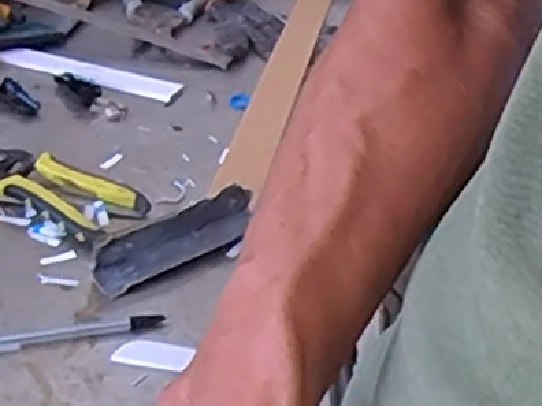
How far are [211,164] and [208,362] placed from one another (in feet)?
1.41

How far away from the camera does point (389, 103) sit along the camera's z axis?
33.5 centimetres

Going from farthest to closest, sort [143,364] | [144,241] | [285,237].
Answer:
[144,241] > [143,364] > [285,237]

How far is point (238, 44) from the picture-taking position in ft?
2.93

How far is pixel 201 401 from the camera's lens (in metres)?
0.28

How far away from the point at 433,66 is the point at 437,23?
0.063ft

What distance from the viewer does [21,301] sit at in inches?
21.96

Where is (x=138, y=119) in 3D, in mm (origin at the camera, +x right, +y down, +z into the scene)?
(-120, -76, 770)

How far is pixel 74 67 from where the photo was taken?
2.703ft

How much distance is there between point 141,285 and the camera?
57.9 centimetres

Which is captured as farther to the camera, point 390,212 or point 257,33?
point 257,33

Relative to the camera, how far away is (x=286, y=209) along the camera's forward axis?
1.049 feet

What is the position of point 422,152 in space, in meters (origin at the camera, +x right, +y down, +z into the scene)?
(0.057, -0.020, 0.334)

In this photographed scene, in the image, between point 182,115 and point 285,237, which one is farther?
point 182,115

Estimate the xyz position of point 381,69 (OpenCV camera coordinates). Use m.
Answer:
(0.043, -0.053, 0.340)

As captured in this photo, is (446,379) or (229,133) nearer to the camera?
(446,379)

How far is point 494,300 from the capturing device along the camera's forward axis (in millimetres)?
244

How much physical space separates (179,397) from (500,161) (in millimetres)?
127

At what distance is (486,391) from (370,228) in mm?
87

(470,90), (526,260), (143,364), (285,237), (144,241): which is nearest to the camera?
(526,260)

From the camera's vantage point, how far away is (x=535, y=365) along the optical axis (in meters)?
0.23

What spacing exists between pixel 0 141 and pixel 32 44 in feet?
0.61
